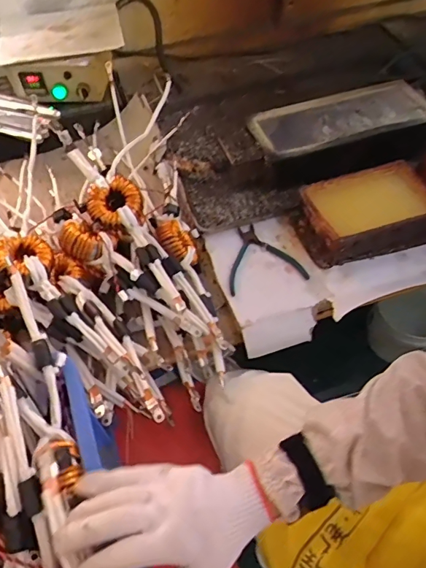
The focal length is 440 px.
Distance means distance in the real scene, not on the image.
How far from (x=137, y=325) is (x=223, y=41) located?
3.346 feet

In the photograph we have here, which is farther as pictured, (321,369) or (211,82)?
(321,369)

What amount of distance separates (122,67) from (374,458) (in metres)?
1.073

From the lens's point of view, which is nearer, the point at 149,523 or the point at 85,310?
the point at 149,523

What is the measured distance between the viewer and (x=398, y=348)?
146.0cm

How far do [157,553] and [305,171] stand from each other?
750mm

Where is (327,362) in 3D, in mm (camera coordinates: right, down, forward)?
(403, 275, 1560)

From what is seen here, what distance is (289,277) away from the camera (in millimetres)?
729

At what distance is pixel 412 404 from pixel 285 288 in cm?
36.4

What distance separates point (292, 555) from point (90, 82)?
3.012 ft

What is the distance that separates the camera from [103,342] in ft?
1.836

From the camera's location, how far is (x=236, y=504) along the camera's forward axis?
0.391m

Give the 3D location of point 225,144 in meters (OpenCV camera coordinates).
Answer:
(0.024, -0.264, 0.842)

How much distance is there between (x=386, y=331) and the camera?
4.678 feet

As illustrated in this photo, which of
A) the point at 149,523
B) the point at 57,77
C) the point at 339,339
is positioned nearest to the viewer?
the point at 149,523

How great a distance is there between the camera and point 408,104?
874 millimetres

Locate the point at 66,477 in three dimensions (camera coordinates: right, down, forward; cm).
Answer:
(-14.0, 18.5, 42.7)

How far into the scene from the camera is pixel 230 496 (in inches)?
15.59

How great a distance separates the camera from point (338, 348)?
151.8 cm

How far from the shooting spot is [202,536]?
37.4 centimetres

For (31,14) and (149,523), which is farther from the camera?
(31,14)

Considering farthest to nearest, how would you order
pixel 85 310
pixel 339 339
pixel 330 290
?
pixel 339 339
pixel 330 290
pixel 85 310

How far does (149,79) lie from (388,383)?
1.023m
